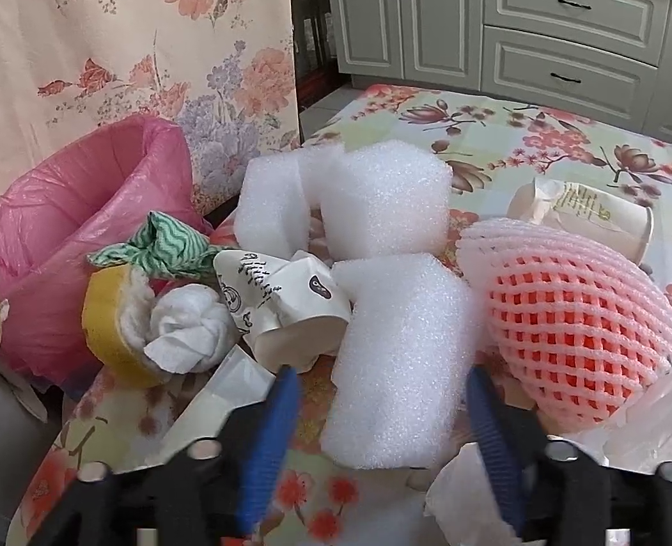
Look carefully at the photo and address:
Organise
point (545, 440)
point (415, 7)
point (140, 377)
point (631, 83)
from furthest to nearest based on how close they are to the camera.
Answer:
point (415, 7) → point (631, 83) → point (140, 377) → point (545, 440)

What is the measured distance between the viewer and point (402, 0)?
55.93 inches

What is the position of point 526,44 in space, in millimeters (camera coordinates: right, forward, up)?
(738, 1258, 934)

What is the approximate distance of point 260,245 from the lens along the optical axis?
0.221 metres

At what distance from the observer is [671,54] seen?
2.899 ft

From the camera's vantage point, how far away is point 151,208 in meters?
0.247

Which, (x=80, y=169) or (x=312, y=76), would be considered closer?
(x=80, y=169)

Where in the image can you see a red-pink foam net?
[571,330]

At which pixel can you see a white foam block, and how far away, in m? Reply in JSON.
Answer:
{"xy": [401, 362], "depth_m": 0.144}

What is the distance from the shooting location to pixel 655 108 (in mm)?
1072

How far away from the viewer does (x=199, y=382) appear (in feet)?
0.712

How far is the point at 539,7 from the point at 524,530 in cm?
167.3

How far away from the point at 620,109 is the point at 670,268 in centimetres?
148.4

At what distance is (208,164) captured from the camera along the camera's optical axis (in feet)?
1.838

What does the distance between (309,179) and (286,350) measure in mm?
111

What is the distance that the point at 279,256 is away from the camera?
0.740 ft

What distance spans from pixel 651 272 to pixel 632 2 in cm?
144.8

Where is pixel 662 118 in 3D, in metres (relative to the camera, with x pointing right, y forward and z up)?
(1.269, 1.074, 0.633)

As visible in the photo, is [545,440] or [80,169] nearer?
[545,440]
